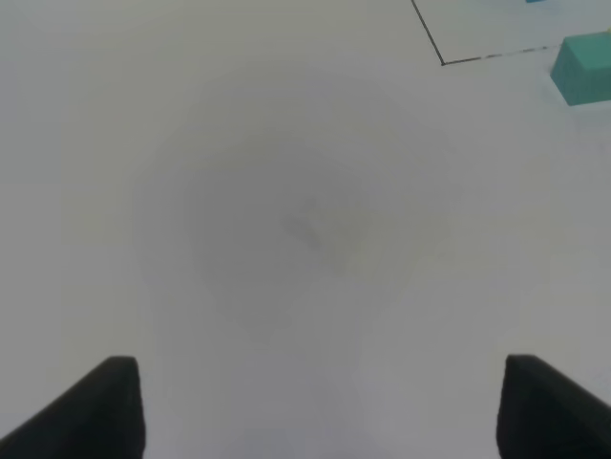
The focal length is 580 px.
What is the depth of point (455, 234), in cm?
41.5
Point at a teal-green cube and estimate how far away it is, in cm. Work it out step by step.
Position in the image: (584, 67)
Edges: (580, 34), (580, 104)
Apparent span = 104 - 34 = 70 px
Real span: about 5.7 cm
Depth = focal length * real span / apparent span = 580 * 5.7 / 70 = 47.2 cm
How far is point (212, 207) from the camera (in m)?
0.44
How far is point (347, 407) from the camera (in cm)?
34.8
